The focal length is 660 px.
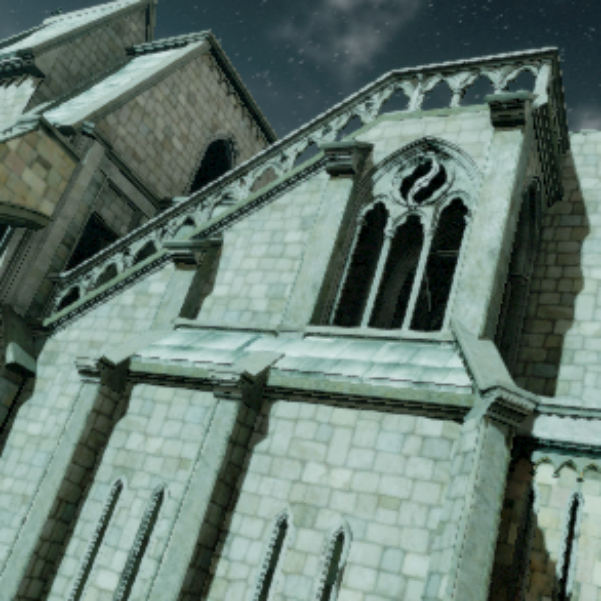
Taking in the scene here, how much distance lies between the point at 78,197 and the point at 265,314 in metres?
7.32

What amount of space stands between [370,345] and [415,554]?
151 inches

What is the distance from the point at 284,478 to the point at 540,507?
4.75 meters

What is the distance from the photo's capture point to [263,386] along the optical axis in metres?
10.9

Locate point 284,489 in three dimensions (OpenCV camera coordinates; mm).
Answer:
(-246, 2937, 9902)

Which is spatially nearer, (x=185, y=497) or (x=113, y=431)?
(x=185, y=497)

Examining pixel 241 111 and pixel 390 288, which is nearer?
pixel 390 288

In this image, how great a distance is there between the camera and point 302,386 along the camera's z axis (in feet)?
34.5

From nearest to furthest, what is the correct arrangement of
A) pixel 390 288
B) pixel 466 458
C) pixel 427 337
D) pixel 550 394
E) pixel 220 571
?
pixel 466 458 → pixel 220 571 → pixel 427 337 → pixel 550 394 → pixel 390 288

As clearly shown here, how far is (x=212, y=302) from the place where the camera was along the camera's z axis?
1414cm

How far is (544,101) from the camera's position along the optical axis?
12.7 metres

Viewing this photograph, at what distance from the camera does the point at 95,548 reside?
11.0m

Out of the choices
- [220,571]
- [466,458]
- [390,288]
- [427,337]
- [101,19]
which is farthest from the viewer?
[101,19]

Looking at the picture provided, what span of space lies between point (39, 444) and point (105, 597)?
4934 millimetres

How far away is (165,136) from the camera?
21.1 metres

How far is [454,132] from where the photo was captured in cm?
1340

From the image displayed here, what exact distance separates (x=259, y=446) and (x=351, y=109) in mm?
8324

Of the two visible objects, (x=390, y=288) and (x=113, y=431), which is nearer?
(x=113, y=431)

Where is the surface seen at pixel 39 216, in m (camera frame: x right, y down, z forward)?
(-6.43, -2.00, 16.82)

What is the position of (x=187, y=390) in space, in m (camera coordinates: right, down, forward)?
(-2.02, 1.66, 11.78)

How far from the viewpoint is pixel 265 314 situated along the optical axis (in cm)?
1331

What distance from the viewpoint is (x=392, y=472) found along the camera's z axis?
9.29m

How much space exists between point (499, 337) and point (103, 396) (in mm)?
7987
